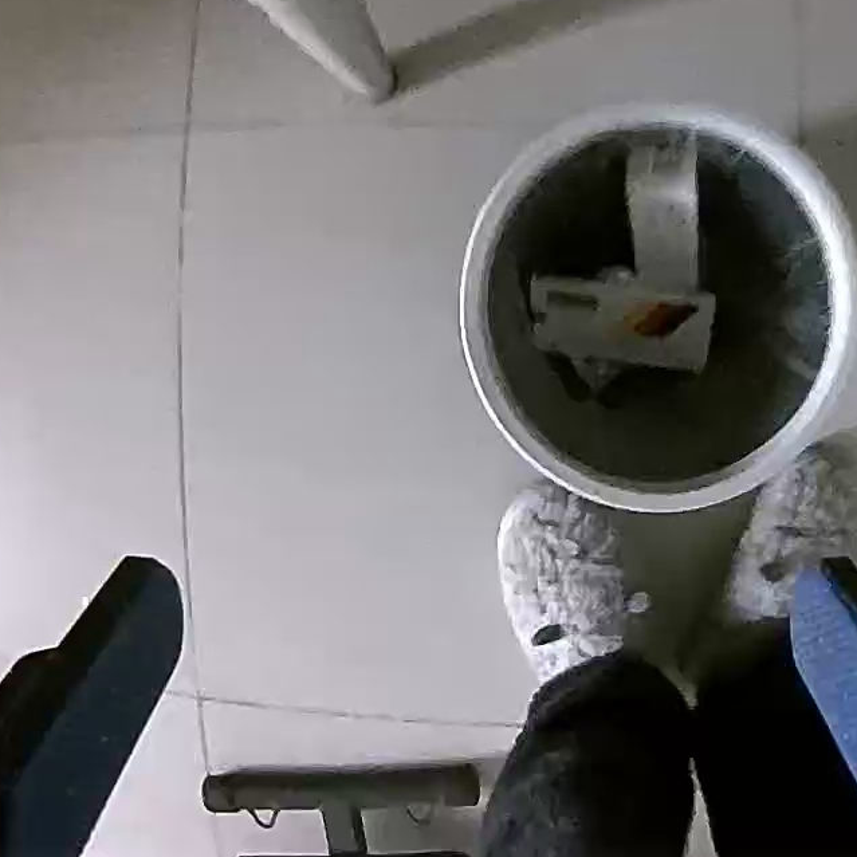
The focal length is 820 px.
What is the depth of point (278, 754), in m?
0.794
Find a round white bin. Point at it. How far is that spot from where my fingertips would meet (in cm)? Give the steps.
Where the fingertips would meet: pixel (470, 536), depth ≈ 13.1 cm
Round white bin: pixel (745, 412), depth ≈ 56.4 cm
Forward = object depth - fingertip depth = 56.4 - 13.1 = 43.3 cm
Right of the fingertips ≈ 19.6 cm
Down from the fingertips ≈ 2.9 cm
Total distance = √(forward² + right² + down²) = √(43.3² + 19.6² + 2.9²) = 47.6 cm
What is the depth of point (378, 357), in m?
0.771
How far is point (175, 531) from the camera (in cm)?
78.9
